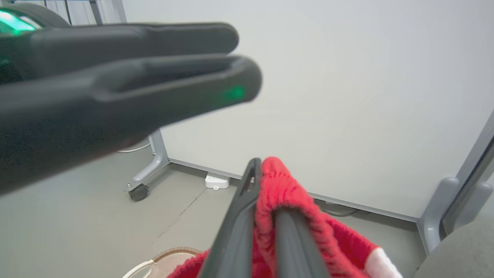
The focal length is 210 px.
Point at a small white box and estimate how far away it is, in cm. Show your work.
Pixel: (217, 181)
Edge pixels: (205, 179), (228, 185)
Size in the image = √((228 − 205)² + (185 − 179)²) = 24 px
Real size ≈ 9.5 cm
Distance = focal length × real size ÷ size in the image = 210 × 9.5 ÷ 24 = 83.1 cm
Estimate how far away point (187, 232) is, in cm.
65.6
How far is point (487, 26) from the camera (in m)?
0.36
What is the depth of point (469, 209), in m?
0.54
